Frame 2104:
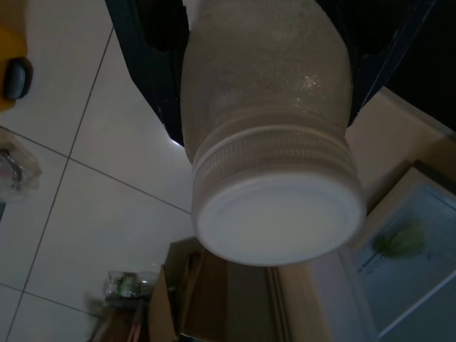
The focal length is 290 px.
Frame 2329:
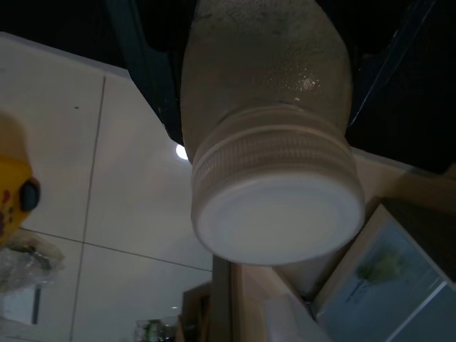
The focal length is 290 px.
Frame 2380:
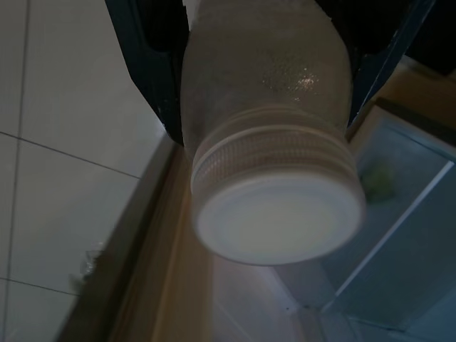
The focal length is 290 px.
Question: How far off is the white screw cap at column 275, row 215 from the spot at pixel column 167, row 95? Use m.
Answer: 0.040 m

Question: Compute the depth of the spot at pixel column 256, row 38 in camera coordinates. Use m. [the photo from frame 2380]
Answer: 0.069 m

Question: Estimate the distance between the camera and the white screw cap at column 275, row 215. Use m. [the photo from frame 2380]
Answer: 0.064 m

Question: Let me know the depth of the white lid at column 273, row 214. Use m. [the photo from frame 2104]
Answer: 0.064 m

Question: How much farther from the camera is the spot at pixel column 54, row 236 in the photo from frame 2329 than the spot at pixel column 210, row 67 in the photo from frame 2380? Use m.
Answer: 0.781 m

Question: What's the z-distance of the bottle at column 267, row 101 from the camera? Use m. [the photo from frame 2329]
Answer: 0.063 m

